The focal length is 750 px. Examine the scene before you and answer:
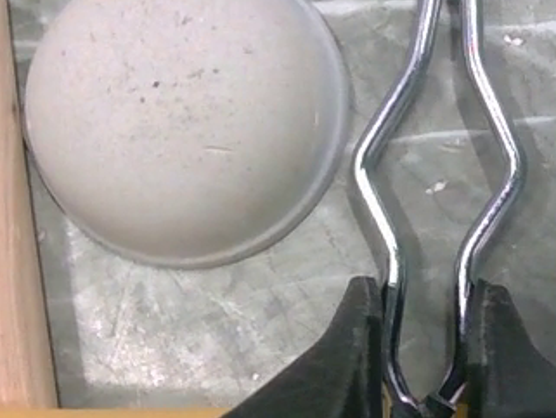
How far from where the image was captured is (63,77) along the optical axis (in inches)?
5.97

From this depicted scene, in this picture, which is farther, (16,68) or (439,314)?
(16,68)

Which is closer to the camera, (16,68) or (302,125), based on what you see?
(302,125)

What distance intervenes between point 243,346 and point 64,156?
0.162 ft

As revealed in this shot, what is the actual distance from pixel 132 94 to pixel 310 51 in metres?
0.034

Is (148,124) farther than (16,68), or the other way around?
(16,68)

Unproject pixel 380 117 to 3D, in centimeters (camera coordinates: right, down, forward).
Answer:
(2.1, -1.9, 15.5)

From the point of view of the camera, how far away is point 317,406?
0.086 meters

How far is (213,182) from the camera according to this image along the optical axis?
0.496ft

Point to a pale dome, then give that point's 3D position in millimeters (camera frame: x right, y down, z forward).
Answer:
(184, 110), at (-16, -18, 147)

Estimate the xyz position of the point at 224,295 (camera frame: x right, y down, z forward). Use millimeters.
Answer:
(-10, 18, 160)

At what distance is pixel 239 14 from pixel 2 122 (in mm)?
51

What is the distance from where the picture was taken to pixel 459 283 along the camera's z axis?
0.454ft

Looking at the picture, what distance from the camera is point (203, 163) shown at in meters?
0.150

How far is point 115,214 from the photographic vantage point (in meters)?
0.156

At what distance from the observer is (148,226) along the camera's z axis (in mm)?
155

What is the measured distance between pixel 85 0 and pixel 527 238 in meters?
0.097

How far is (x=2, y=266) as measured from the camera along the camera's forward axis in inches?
6.20
